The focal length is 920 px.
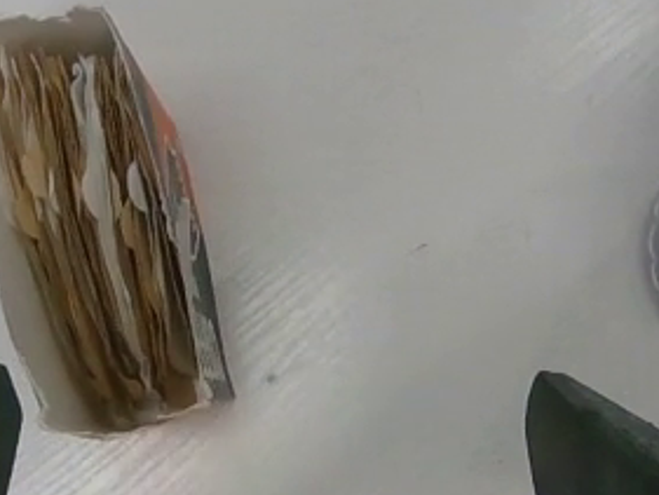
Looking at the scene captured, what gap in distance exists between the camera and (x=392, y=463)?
1.330ft

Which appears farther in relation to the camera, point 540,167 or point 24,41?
point 540,167

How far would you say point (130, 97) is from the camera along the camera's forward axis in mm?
310

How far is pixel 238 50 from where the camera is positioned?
43.7 centimetres

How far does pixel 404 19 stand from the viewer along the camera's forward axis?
1.453ft

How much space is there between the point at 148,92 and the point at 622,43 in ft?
0.768

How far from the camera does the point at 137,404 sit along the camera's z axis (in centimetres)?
32.7

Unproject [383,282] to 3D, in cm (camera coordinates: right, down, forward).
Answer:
(2.4, 1.6, 42.0)

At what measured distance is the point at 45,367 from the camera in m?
0.291

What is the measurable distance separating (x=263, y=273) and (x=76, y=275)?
0.378 ft

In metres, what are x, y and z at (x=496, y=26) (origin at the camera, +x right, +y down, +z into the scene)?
(0.079, -0.105, 0.444)

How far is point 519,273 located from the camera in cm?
42.3

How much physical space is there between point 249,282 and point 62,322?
0.114m

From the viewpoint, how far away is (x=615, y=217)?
1.410 feet

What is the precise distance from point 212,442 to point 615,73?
255 millimetres

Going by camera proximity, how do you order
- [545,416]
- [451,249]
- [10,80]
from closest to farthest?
1. [545,416]
2. [10,80]
3. [451,249]

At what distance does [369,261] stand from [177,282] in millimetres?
116

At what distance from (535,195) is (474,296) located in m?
0.056

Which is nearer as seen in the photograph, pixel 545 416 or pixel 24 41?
pixel 545 416

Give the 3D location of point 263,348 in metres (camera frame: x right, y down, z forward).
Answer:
(-0.030, 0.046, 0.412)

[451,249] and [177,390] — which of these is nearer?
[177,390]

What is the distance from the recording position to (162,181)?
12.49 inches

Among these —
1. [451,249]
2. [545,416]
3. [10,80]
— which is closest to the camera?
[545,416]
